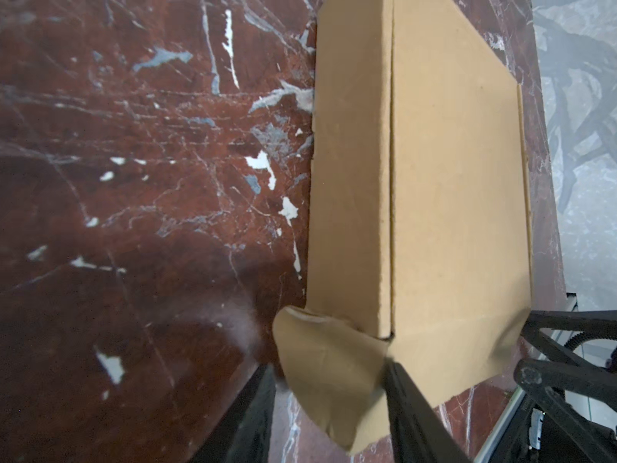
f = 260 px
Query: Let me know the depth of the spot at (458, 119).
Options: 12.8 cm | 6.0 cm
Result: 12.8 cm
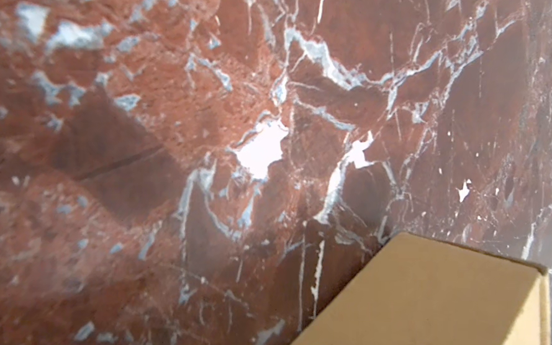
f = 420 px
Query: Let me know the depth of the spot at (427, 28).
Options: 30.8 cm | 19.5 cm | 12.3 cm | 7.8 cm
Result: 19.5 cm
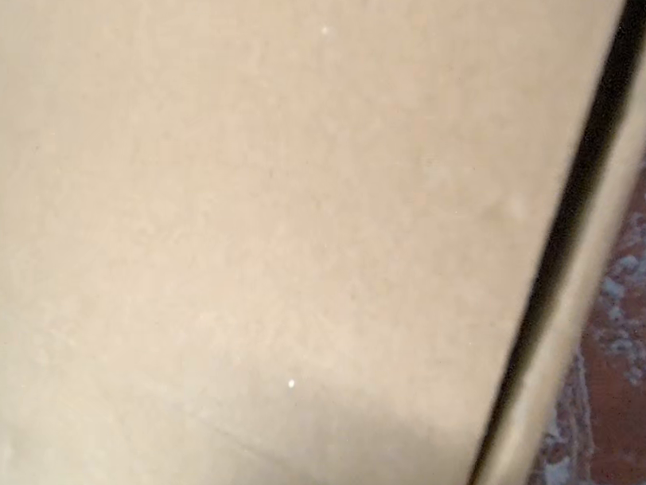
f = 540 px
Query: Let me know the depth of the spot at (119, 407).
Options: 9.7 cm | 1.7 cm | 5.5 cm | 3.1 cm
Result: 9.7 cm
